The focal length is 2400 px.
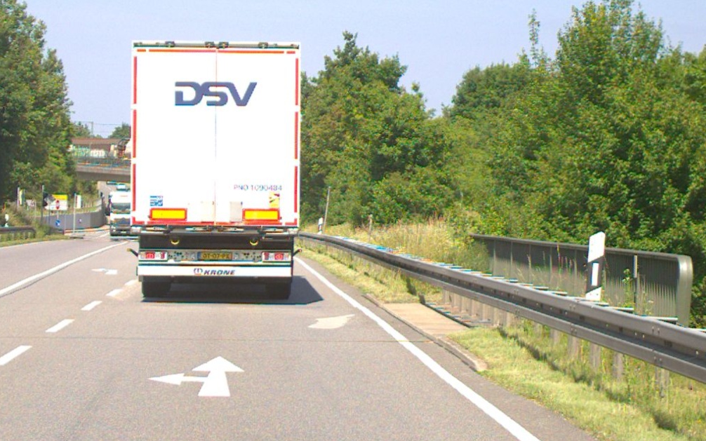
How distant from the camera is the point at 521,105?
69.2m

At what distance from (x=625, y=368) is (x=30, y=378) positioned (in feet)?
16.2

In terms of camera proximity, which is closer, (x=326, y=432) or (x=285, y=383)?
(x=326, y=432)

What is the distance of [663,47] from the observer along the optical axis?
47132 mm

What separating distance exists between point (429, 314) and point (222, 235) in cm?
796

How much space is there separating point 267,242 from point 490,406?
19.8 m

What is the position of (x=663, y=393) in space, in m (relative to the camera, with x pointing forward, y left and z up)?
(18.15, -2.34, -1.30)

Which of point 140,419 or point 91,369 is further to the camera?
point 91,369

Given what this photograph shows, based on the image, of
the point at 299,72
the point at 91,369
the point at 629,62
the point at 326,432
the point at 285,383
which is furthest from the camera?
the point at 629,62

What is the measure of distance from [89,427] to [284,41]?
2003 centimetres

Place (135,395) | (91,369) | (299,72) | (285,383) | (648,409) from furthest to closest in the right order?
1. (299,72)
2. (91,369)
3. (285,383)
4. (135,395)
5. (648,409)

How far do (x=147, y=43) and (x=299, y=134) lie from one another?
2.62m

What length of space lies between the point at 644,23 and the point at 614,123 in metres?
2.24

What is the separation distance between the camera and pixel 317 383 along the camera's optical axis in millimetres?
20066

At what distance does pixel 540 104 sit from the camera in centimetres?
5666

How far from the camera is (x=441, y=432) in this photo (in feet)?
52.1

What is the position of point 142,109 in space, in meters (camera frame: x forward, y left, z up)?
(35.69, 3.13, 1.64)

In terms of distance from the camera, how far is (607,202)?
4611 cm

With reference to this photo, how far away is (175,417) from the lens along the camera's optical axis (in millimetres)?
16731

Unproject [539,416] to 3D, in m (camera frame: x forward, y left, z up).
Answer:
(17.30, -1.34, -1.39)

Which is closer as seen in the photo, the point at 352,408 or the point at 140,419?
the point at 140,419

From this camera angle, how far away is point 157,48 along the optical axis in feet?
117

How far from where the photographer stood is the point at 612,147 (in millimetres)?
45356
